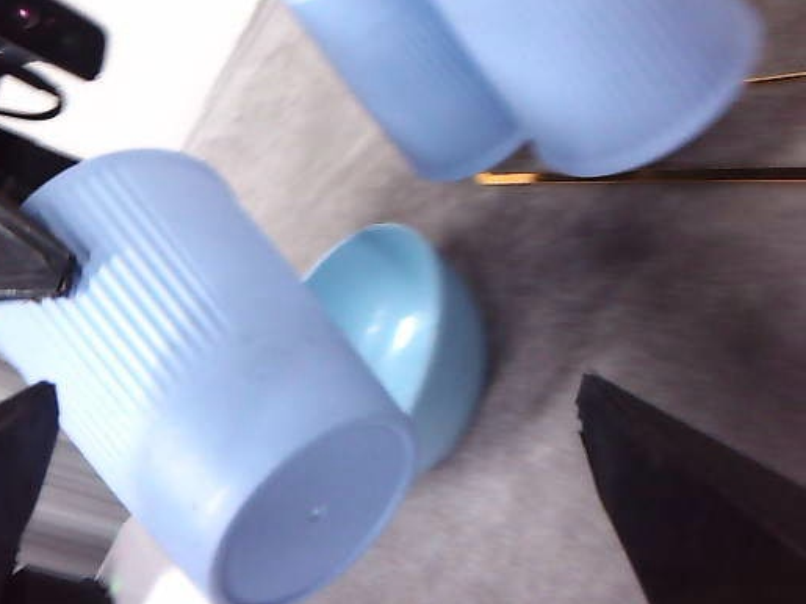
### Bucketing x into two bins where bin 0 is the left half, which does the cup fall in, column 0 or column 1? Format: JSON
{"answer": "column 0"}

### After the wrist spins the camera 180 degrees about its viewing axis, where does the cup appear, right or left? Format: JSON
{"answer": "right"}

